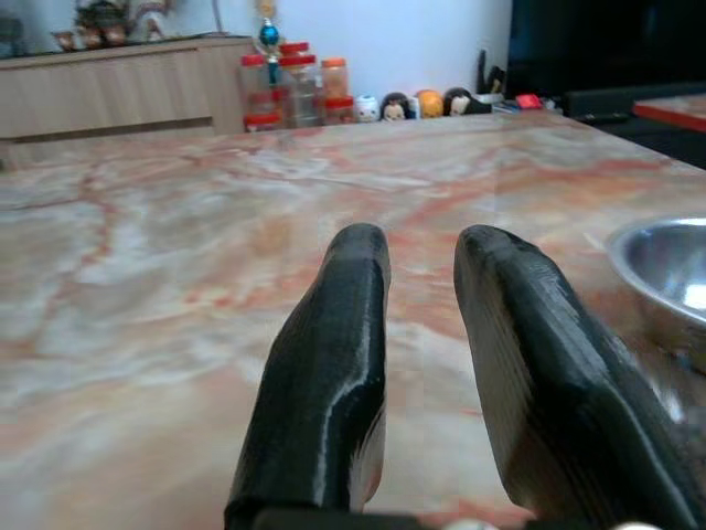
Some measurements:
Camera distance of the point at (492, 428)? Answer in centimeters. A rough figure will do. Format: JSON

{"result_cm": 8}

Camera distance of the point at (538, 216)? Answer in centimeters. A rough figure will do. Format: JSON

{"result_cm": 38}

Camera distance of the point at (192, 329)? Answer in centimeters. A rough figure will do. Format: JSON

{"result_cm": 27}

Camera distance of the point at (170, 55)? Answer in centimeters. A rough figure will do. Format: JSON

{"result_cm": 104}

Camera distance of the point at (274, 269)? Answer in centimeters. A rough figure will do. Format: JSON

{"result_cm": 33}

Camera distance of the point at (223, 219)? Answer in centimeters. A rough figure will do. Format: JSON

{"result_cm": 44}

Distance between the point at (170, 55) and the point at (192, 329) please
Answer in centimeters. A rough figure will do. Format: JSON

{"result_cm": 99}

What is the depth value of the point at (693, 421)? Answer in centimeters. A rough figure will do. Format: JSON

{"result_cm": 17}

